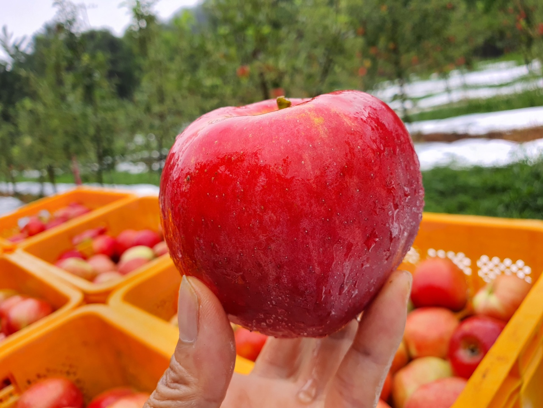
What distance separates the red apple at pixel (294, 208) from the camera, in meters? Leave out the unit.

0.157

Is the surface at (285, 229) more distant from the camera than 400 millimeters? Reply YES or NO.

NO

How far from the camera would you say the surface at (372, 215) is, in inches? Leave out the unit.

6.5

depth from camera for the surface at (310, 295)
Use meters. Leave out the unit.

0.163

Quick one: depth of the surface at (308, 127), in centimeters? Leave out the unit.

16.1

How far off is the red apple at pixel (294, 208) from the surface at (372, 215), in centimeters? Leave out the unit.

2.7

